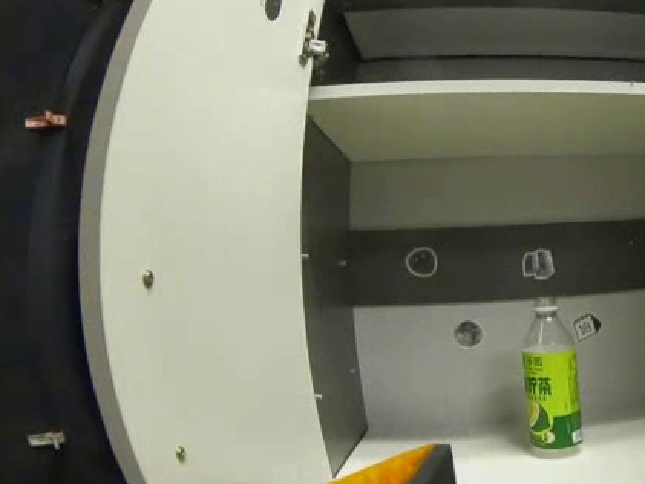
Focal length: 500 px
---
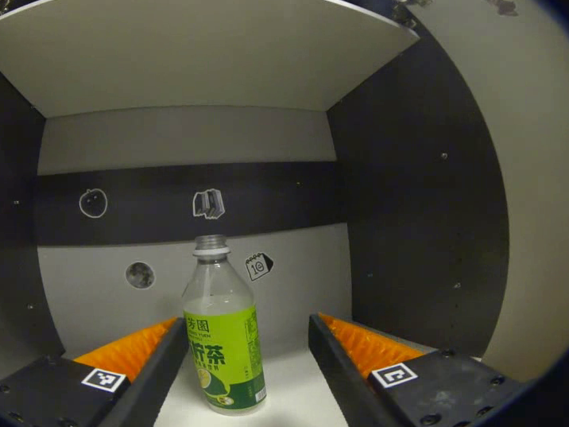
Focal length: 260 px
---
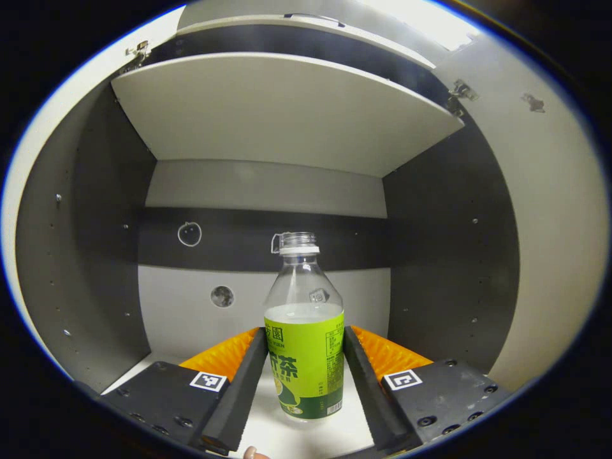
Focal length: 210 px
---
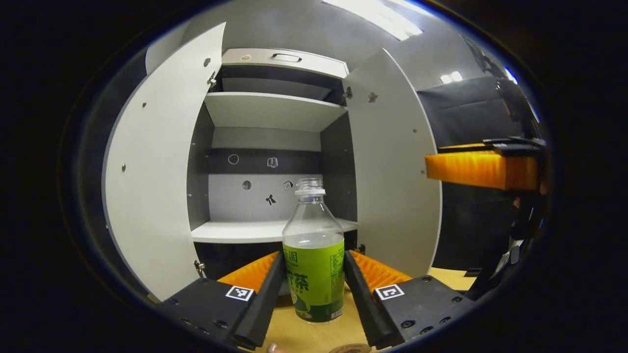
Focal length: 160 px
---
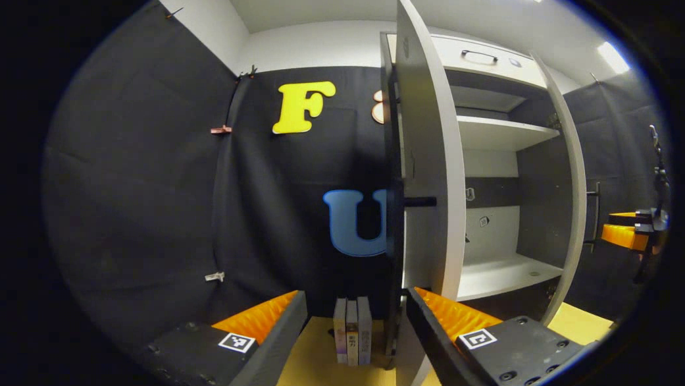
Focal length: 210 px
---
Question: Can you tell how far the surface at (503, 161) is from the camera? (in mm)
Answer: 595 millimeters

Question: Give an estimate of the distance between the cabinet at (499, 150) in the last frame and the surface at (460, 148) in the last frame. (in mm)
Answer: 667 millimeters

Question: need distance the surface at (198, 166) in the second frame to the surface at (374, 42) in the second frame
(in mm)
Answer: 307 millimeters

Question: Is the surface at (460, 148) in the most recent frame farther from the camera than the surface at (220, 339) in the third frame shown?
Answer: no

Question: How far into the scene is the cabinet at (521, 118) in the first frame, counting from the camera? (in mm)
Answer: 501 millimeters

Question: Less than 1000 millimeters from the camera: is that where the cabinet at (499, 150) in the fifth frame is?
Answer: yes

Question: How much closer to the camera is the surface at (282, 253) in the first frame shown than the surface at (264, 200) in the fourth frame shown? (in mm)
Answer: 167 millimeters

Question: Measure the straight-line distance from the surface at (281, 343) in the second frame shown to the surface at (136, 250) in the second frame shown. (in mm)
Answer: 274 millimeters

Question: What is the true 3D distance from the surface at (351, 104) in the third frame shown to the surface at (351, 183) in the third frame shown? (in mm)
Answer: 191 millimeters

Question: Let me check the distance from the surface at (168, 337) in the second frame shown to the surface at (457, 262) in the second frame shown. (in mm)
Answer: 280 millimeters

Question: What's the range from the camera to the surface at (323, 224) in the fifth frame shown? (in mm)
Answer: 833 millimeters

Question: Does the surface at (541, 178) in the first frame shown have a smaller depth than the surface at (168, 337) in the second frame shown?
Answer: no

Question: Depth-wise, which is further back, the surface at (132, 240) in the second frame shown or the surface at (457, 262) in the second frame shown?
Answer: the surface at (132, 240) in the second frame shown

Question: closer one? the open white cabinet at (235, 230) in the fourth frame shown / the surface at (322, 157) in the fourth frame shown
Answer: the open white cabinet at (235, 230) in the fourth frame shown

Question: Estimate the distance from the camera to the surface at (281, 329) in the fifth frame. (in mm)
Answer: 87 millimeters

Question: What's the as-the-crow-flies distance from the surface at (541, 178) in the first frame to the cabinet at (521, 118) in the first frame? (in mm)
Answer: 168 millimeters

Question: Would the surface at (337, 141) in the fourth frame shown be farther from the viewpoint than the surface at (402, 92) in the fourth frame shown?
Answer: yes

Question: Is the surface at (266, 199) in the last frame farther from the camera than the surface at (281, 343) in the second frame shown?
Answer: yes

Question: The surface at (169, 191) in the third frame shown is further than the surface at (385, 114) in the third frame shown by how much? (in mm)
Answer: 56 millimeters

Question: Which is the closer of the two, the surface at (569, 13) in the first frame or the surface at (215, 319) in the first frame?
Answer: the surface at (215, 319) in the first frame

